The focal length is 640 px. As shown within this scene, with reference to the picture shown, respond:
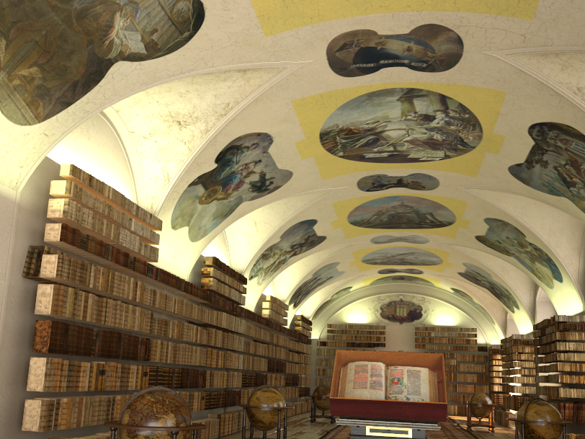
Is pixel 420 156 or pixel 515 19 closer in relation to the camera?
pixel 515 19

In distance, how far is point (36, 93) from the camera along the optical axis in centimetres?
899

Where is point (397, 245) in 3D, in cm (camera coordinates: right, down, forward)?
(458, 114, 2804)

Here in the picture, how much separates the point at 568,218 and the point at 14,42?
1601 cm

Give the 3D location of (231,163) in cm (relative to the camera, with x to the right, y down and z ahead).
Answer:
(-142, -130, 1486)

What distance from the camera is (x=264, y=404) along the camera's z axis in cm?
1392

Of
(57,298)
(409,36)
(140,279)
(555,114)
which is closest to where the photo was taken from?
(57,298)

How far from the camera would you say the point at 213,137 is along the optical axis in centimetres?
1332

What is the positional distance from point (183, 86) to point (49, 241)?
399cm

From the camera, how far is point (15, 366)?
952 cm

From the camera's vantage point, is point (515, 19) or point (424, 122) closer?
point (515, 19)

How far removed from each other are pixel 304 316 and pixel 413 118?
76.9ft

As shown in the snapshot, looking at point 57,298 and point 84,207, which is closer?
point 57,298

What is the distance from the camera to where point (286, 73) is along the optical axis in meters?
12.2

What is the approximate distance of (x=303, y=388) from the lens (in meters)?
33.1

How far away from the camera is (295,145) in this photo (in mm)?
15493

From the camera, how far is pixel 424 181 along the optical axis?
18980 mm

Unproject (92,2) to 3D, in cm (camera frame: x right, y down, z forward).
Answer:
(-264, -286, 850)

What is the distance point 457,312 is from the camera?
37104 mm

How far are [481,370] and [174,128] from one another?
90.5ft

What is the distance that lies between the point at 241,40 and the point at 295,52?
3.90 feet

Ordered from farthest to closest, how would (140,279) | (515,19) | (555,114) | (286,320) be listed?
(286,320), (140,279), (555,114), (515,19)

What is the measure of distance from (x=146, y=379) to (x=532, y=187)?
35.0 feet
